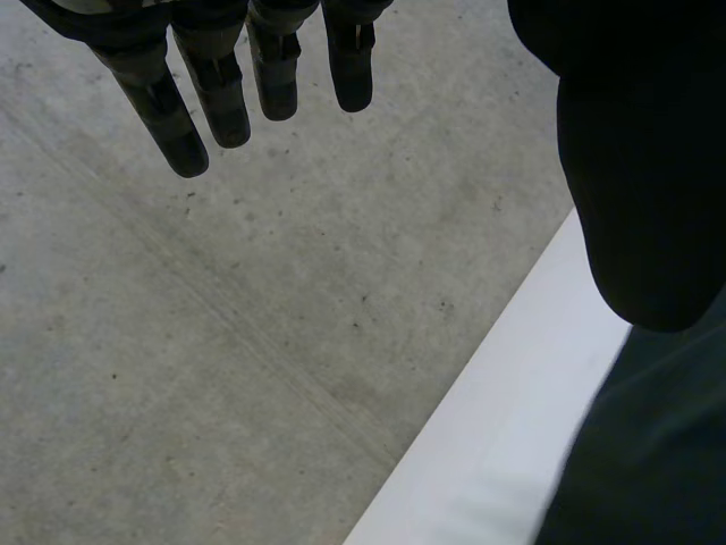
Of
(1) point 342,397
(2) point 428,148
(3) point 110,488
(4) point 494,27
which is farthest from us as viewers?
(4) point 494,27

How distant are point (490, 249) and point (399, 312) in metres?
0.191

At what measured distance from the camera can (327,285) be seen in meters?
0.595

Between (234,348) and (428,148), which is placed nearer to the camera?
(234,348)

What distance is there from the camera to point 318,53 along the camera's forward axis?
2.314 feet

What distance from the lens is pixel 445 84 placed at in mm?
768

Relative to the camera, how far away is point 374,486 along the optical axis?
537 millimetres

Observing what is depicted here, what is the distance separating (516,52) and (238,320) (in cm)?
72.5

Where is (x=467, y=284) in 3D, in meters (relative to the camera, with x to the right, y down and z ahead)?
(0.154, 0.012, 0.662)

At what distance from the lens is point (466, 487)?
381 mm

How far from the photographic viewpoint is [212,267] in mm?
557

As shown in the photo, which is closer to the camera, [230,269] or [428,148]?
[230,269]

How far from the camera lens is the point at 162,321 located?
0.520 metres

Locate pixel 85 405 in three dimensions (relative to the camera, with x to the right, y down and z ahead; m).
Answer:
(-0.298, 0.139, 0.472)

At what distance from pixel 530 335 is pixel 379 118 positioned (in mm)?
407

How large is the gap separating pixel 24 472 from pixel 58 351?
0.121 meters

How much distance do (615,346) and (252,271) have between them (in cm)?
41.1

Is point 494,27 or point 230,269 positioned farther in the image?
point 494,27

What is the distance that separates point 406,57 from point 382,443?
62.1 centimetres

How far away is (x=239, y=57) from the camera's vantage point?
65.9 cm

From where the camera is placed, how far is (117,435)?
0.473 metres

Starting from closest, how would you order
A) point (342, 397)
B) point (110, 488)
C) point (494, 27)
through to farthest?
point (110, 488) → point (342, 397) → point (494, 27)

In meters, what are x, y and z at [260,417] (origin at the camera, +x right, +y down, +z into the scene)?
(-0.122, 0.166, 0.522)
